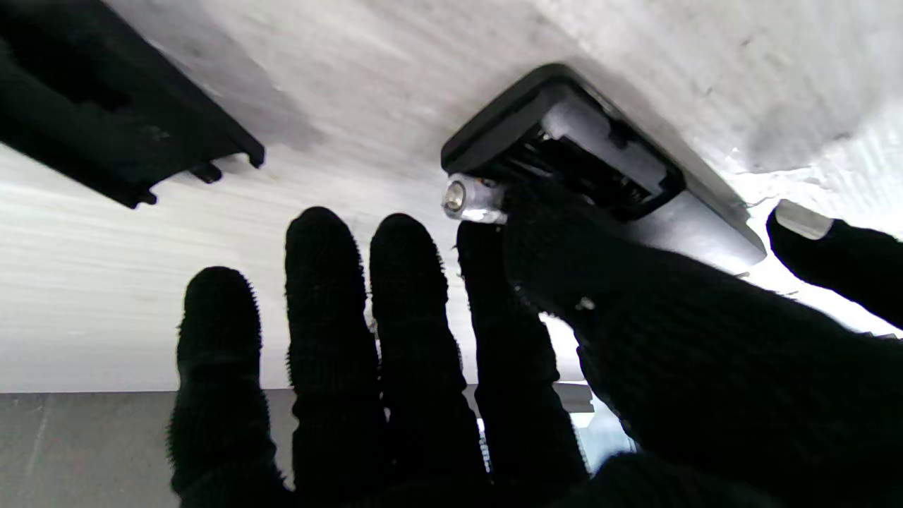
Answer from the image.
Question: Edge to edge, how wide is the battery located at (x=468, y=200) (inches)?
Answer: That'd be about 0.5 in.

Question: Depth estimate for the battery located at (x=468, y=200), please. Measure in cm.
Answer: The depth is 8.9 cm.

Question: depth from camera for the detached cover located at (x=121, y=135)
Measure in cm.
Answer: It's roughly 7.6 cm from the lens.

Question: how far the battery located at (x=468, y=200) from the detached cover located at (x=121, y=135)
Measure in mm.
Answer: I get 72 mm.

